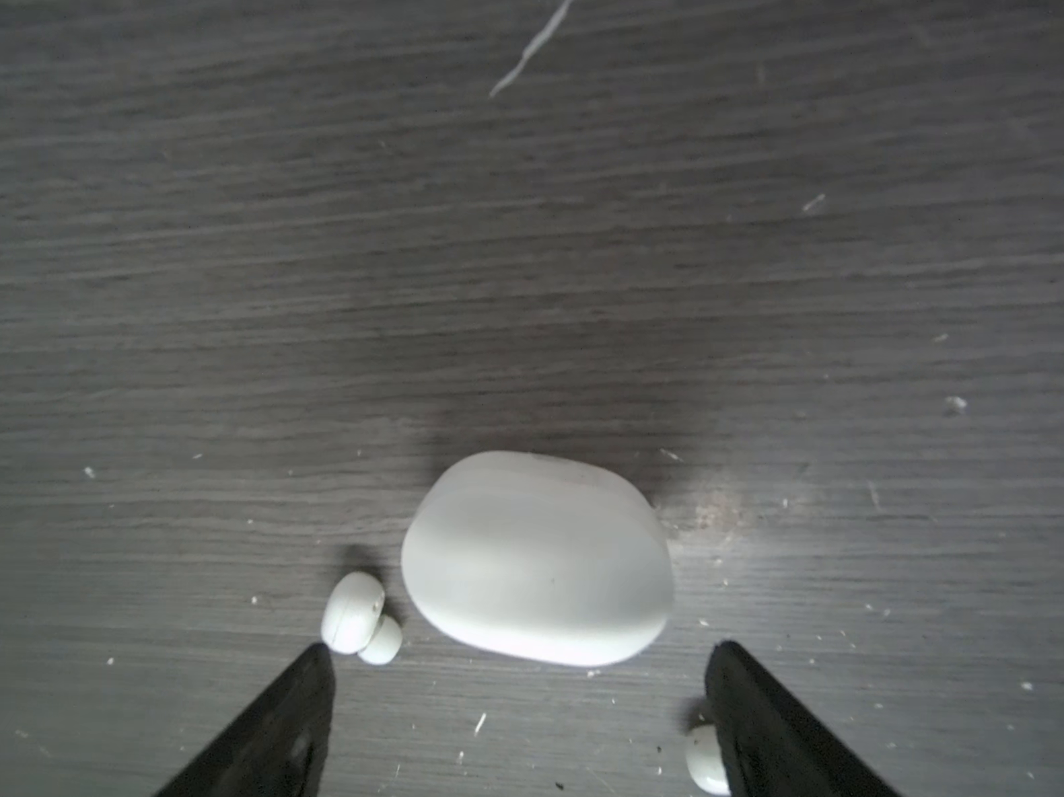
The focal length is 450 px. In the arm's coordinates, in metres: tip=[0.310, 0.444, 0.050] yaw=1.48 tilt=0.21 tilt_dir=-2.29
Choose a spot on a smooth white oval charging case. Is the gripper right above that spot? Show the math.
Smooth white oval charging case: pixel (534, 549)
Where the gripper would land: (524, 642)
Offset right in the image ~ 0.001 m
Offset up in the image ~ 0.021 m
Image right, in the arm's axes = (cos(yaw), sin(yaw)) = (cos(1.48), sin(1.48)) = (0.091, 0.996)
Image up, in the arm's axes = (-sin(yaw), cos(yaw)) = (-0.996, 0.091)
Move = offset right * image right + offset up * image up = 0.001 * (0.091, 0.996) + 0.021 * (-0.996, 0.091) = (-0.021, 0.003) m
New position = tip + move = (0.310, 0.444) + (-0.021, 0.003) = (0.289, 0.447) m
Length of the move = sqrt((-0.021)**2 + 0.003**2) = 0.021 m
Lined up (within 0.02 m)? 0.021 >= 0.02, so no
